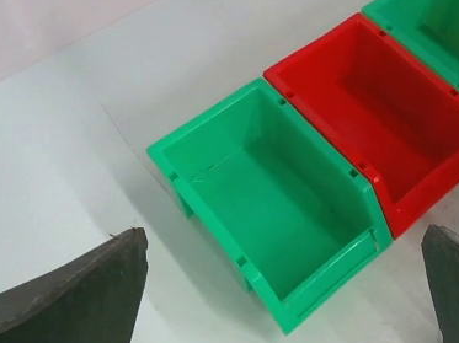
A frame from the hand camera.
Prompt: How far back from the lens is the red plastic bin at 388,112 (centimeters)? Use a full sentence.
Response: The z-distance from the camera to the red plastic bin at 388,112 is 50.7 cm.

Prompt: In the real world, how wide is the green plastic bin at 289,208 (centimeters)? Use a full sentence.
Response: The real width of the green plastic bin at 289,208 is roughly 11.9 cm.

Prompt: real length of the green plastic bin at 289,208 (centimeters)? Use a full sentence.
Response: A ruler laid along the green plastic bin at 289,208 would read about 18.6 cm.

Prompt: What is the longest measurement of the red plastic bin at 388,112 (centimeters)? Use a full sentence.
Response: The physical length of the red plastic bin at 388,112 comes to roughly 18.5 cm.

